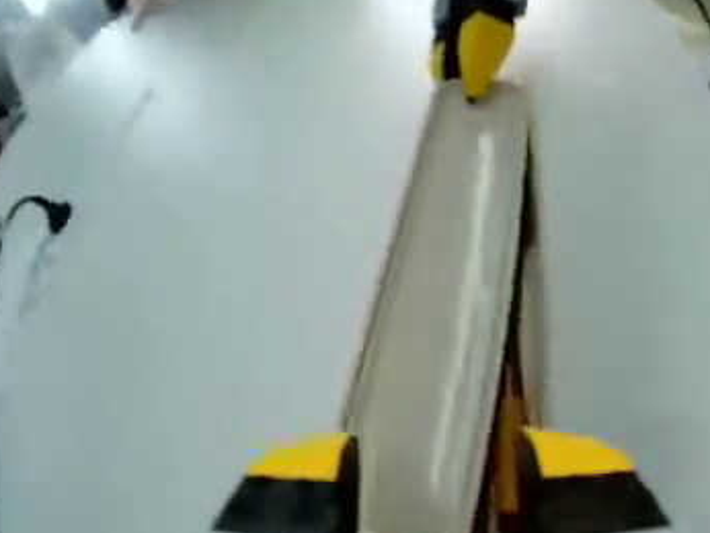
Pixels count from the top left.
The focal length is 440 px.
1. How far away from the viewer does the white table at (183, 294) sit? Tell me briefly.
That's 0.265 metres.
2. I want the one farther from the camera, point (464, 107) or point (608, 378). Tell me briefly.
The more distant is point (464, 107).
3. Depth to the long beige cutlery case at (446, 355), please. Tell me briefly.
Estimated at 0.161 metres.
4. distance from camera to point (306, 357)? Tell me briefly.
About 0.214 metres from the camera.
